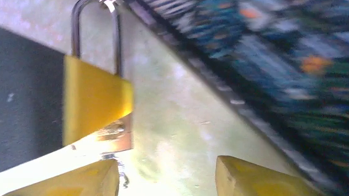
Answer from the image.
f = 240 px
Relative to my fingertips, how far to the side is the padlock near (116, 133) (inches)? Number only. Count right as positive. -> -1.0
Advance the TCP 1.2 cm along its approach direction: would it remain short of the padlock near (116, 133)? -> yes
